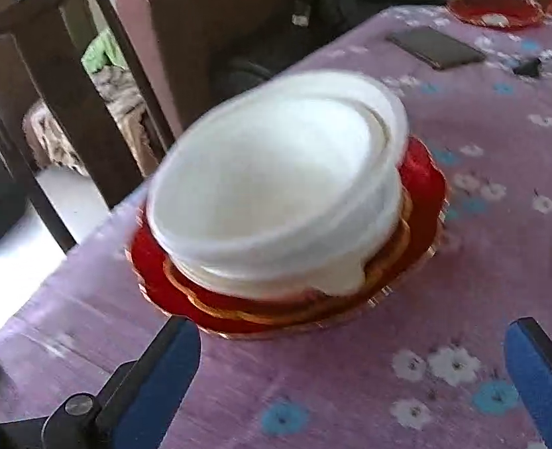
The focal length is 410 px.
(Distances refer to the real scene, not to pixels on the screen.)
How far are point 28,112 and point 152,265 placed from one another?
271.7 centimetres

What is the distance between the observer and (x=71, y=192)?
2.146 metres

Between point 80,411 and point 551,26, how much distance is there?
72.3 centimetres

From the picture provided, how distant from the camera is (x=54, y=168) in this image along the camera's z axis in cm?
245.0

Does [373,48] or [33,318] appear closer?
[33,318]

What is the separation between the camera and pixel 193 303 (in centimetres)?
22.7

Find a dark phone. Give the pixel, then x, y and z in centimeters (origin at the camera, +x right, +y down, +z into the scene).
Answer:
[433, 48], at (20.8, -24.2, 48.8)

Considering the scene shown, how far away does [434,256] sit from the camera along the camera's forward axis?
24.5 centimetres

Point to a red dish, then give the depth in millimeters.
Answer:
(494, 10), 564 millimeters

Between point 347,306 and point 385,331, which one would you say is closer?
point 347,306

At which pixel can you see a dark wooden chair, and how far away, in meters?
(47,92), 0.670 meters

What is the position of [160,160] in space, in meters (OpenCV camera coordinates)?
(-0.484, -0.256, 1.619)

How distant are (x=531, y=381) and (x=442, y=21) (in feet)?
2.095

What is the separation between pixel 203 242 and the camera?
18.5cm

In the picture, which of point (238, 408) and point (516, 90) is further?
point (516, 90)

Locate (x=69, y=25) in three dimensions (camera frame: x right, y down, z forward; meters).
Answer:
(-1.721, -1.511, 2.662)

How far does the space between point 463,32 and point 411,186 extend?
1.395 feet

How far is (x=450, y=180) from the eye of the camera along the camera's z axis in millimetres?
295

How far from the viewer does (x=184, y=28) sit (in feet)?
4.148

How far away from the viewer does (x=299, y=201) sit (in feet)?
0.832
